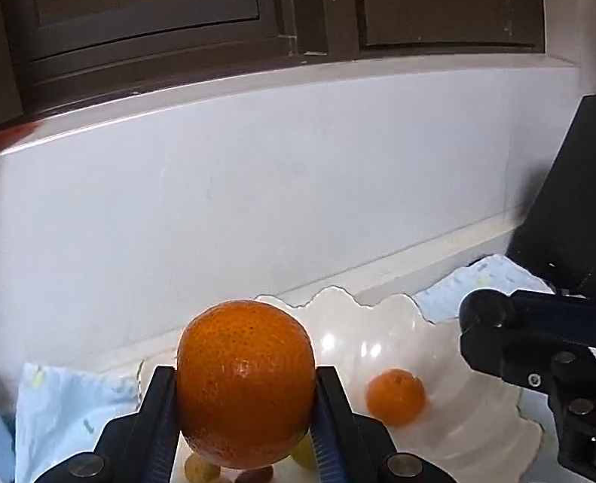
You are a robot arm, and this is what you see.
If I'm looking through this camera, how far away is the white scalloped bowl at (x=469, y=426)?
12.2 inches
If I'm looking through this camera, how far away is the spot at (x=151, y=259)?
14.0 inches
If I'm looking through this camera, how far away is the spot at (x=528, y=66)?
19.8 inches
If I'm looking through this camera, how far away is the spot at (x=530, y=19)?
22.3 inches
